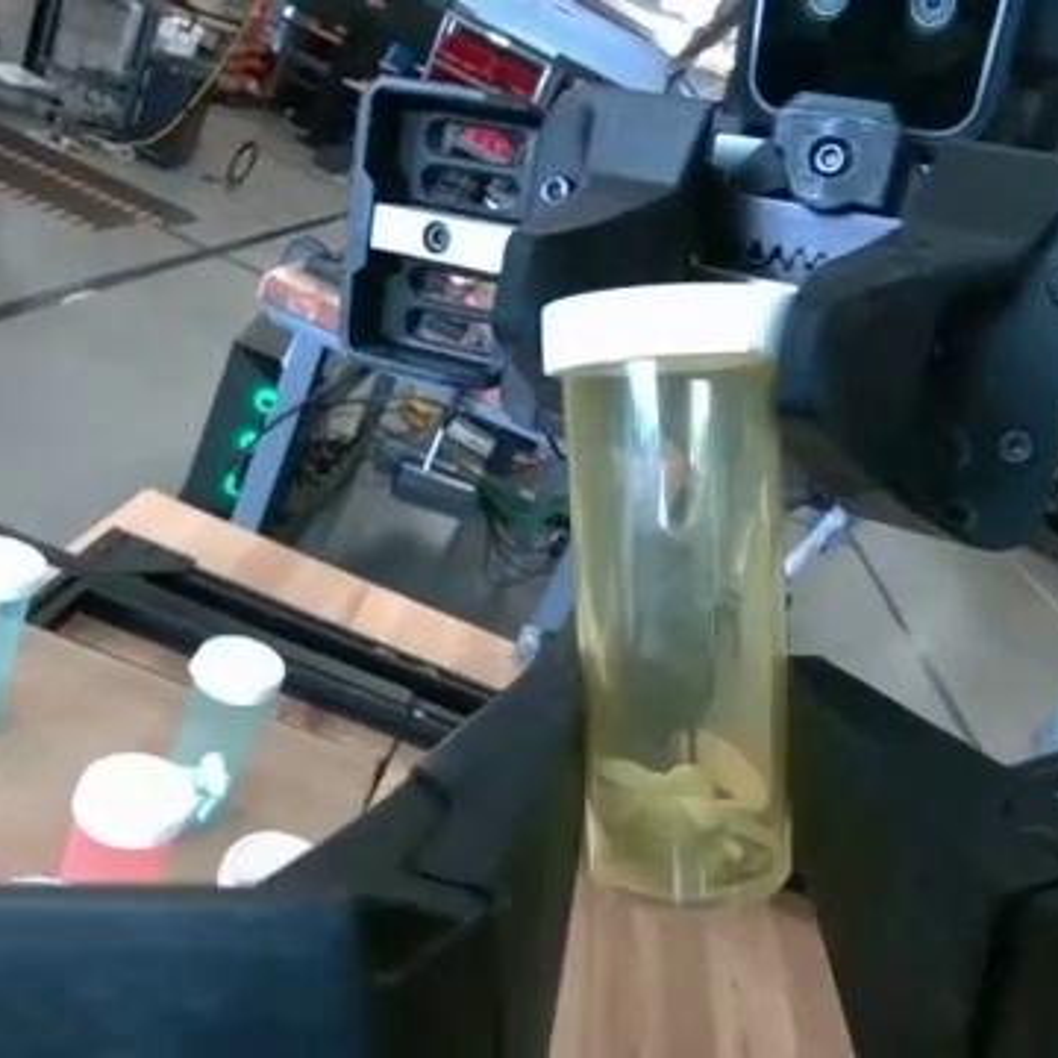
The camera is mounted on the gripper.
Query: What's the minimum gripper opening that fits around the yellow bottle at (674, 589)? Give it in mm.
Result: 22mm
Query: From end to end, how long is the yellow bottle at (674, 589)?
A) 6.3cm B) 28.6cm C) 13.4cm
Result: A)
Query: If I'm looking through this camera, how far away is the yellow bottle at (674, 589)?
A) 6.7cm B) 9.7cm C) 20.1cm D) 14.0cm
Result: B)
